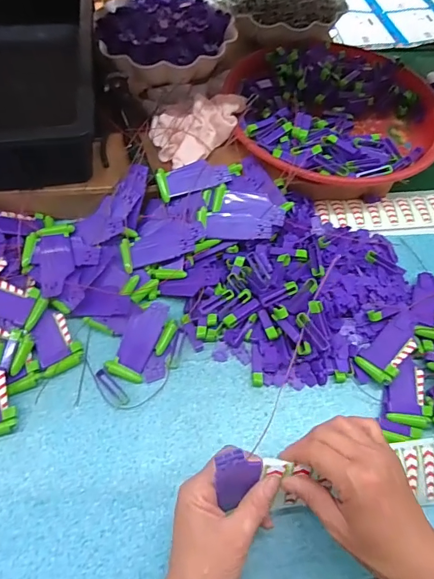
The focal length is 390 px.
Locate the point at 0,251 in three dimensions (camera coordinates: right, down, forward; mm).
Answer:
(-256, -46, 472)

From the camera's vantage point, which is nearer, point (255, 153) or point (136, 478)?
point (136, 478)

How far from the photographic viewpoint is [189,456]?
0.41m

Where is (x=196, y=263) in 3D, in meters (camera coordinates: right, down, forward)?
(-0.026, -0.034, 0.492)

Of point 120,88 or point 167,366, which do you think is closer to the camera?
point 167,366

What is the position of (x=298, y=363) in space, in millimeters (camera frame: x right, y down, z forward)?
(91, 82, 448)

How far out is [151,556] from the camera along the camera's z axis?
376 mm

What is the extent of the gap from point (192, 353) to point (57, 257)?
0.19 m

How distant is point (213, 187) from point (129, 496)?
13.58 inches

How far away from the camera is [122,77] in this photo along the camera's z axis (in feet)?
1.88

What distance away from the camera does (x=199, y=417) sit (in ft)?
1.41

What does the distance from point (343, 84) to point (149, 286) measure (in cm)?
42.3

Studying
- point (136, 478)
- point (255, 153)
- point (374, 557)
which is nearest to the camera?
point (374, 557)

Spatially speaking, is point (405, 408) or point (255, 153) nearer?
point (405, 408)

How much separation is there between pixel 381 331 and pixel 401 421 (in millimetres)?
98

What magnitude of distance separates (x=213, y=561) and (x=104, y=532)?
0.13 m

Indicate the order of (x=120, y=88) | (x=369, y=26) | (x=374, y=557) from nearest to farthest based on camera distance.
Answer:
(x=374, y=557), (x=120, y=88), (x=369, y=26)

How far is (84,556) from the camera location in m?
0.38

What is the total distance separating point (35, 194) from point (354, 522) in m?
0.47

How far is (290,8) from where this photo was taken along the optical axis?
1.959ft

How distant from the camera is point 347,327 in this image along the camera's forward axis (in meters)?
0.46

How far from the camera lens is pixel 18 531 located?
380 mm

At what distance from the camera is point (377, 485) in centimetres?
29.6
